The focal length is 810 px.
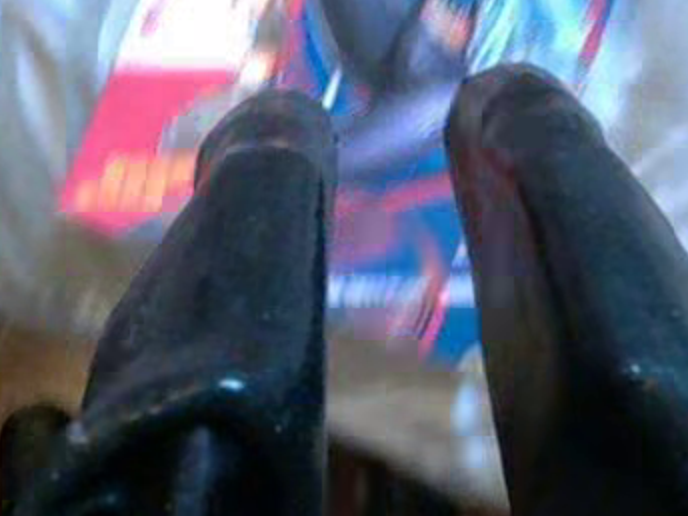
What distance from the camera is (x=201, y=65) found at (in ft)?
0.822

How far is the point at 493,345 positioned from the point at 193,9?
20.7cm

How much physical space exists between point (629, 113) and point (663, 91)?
0.51 inches

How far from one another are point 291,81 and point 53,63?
94 millimetres

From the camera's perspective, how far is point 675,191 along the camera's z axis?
25.0 centimetres

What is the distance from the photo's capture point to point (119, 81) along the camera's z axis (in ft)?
0.841

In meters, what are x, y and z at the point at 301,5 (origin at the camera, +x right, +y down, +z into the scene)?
(-0.014, -0.079, 0.247)

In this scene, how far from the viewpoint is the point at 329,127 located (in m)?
0.096

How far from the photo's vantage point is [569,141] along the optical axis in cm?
7.3

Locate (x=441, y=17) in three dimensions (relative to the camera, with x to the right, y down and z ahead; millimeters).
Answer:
(30, -73, 239)

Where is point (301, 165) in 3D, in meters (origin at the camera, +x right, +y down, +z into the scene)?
(-0.004, -0.009, 0.075)

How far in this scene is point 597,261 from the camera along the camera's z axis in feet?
0.202

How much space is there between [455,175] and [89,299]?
8.47 inches

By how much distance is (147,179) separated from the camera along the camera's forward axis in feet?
0.815

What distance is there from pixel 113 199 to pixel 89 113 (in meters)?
0.048

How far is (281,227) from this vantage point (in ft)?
0.216

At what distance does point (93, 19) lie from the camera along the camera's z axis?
10.76 inches
